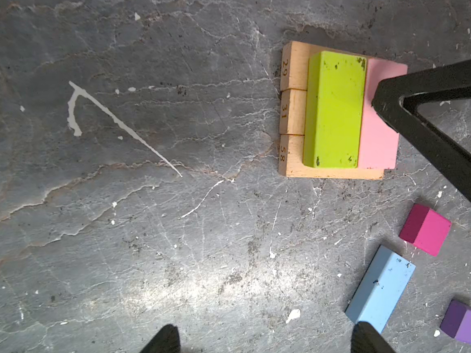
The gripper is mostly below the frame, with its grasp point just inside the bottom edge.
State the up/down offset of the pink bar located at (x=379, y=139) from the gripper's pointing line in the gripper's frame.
3.5 cm up
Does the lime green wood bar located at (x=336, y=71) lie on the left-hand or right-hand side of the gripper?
right
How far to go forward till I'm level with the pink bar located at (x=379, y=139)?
~10.3 cm
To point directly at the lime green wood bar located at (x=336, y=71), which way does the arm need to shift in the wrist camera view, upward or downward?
up
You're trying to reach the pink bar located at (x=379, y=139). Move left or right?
right
